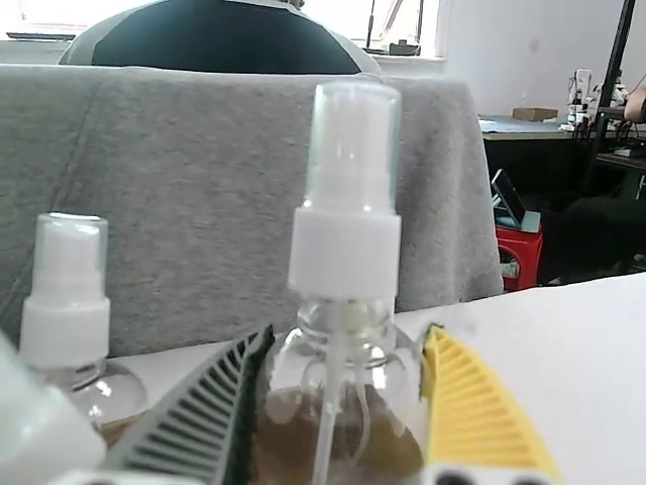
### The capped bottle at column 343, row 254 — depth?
Somewhere near 9.0 centimeters.

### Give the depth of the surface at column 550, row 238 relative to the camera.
It's about 153.1 centimeters away.

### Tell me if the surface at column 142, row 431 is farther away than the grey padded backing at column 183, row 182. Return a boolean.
false

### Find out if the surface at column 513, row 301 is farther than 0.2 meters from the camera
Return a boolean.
true

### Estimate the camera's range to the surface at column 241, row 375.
The surface at column 241, row 375 sits about 10.0 centimeters away.

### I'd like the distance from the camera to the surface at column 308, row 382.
About 9.6 centimeters from the camera.

